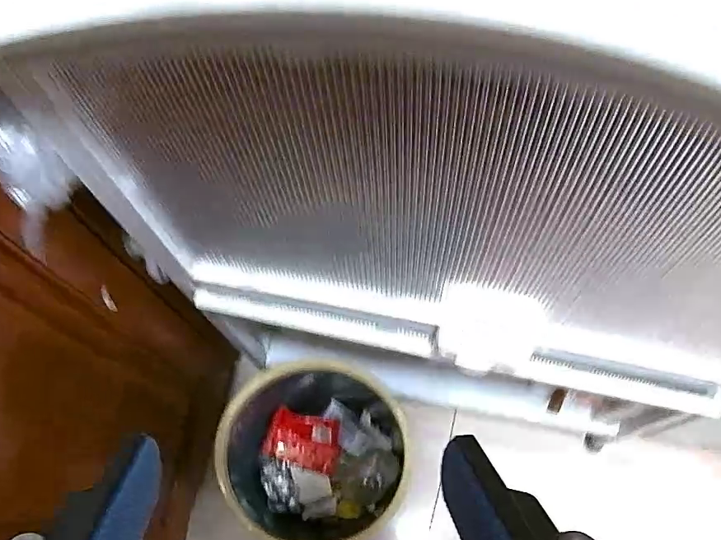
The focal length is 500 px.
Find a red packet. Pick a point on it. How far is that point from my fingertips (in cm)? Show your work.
Where the fingertips would meet: at (298, 448), depth ≈ 12.9 cm
Red packet: at (298, 439), depth ≈ 72.2 cm
Forward = object depth − fingertip depth = 72.2 − 12.9 = 59.3 cm
Right of the fingertips ≈ 0.5 cm
Down from the fingertips ≈ 15.3 cm
Distance = √(forward² + right² + down²) = √(59.3² + 0.5² + 15.3²) = 61.2 cm
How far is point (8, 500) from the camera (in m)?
0.375
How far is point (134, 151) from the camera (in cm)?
32.8
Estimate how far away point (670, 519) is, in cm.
66.7
